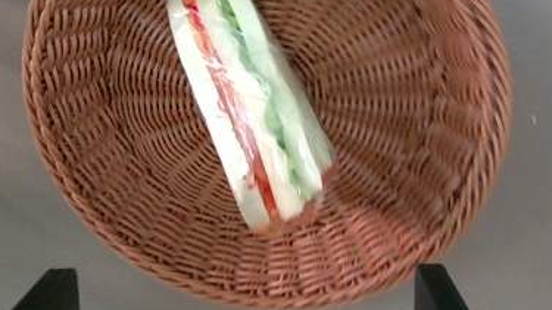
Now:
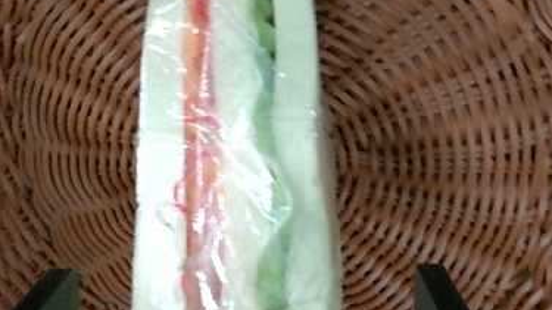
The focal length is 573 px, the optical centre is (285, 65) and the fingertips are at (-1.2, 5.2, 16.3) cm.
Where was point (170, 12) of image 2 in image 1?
[183, 30]
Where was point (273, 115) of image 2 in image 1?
[248, 54]
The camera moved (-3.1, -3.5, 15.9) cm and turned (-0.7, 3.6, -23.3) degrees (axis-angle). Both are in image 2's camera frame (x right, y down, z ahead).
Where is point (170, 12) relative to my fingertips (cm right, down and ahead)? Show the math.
Same point in image 1: (183, 30)
Lens distortion: small
Without the rotation = (183, 30) rotated by (0.7, -3.6, 23.3) degrees = (170, -23)
Disparity in y = -23 − 12 = -35 px
Pixels from centre = -23 − 65 = -88 px
Depth = (focal length × move down − pixels from centre × move ahead) / disparity = (573 × (-3.5) − (-88) × 15.9) / (-35) = (-2005.5 − (-1399.2)) / (-35) = -606.3 / (-35) = 17.3 cm
Right of the camera = (x − centre x) × depth / focal length = (170 − 285) × 17.3 / 573 = -3.5 cm
Down from the camera = (y − centre y) × depth / focal length = (12 − 65) × 17.3 / 573 = -1.6 cm
Offset = (right, down, depth) − fingertips = (-3.5, -1.6, 17.3) − (-1.2, 5.2, 16.3) = (-2.3, -6.8, 1.0) cm
Between the fingers? no
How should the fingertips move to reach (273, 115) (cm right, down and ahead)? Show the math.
Same point in image 1: (248, 54)
Lens distortion: small
Without the rotation = (248, 54) rotated by (0.7, -3.6, 23.3) degrees = (221, 26)
Disparity in y = 26 − 115 = -89 px
Pixels from centre = 26 − 65 = -39 px
Depth = (focal length × move down − pixels from centre × move ahead) / disparity = (573 × (-3.5) − (-39) × 15.9) / (-89) = (-2005.5 − (-620.1)) / (-89) = -1385.4 / (-89) = 15.6 cm
Right of the camera = (x − centre x) × depth / focal length = (273 − 285) × 15.6 / 573 = -0.3 cm
Down from the camera = (y − centre y) × depth / focal length = (115 − 65) × 15.6 / 573 = 1.4 cm
Offset = (right, down, depth) − fingertips = (-0.3, 1.4, 15.6) − (-1.2, 5.2, 16.3) = (0.9, -3.8, -0.7) cm
Between the fingers? no
